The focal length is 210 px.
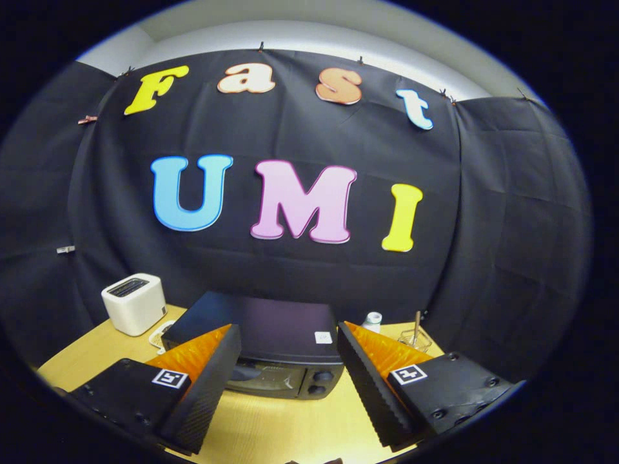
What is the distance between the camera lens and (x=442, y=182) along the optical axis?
87.4 centimetres

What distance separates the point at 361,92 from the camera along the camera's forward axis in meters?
0.768

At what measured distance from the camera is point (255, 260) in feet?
2.608

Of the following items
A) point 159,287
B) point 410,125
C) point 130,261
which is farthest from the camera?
point 410,125

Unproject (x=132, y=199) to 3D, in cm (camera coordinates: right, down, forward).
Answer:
(-75.1, -17.4, 66.2)

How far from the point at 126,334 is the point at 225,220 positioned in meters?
0.605

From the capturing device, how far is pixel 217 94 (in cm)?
67.2

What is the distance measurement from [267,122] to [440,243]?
100.8 cm

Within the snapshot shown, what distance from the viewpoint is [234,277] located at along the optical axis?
2.595 feet

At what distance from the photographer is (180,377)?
5.4 centimetres

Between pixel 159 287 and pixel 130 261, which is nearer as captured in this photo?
pixel 159 287

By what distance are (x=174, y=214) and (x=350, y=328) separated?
0.832 m

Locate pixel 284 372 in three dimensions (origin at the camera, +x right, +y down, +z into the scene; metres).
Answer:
(-0.036, 0.267, 0.274)

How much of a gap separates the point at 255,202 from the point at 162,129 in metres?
0.596

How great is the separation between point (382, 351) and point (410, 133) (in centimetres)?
105.5

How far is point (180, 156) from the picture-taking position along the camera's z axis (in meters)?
0.691

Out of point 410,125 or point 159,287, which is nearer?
point 159,287

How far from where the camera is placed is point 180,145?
682 mm

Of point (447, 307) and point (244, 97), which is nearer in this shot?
point (244, 97)

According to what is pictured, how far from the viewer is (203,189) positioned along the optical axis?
0.729 meters

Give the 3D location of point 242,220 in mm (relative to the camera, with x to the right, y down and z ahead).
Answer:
(-253, -51, 769)

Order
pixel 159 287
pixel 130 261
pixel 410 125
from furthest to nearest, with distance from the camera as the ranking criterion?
pixel 410 125, pixel 130 261, pixel 159 287

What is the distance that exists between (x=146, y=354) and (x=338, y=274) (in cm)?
77.0
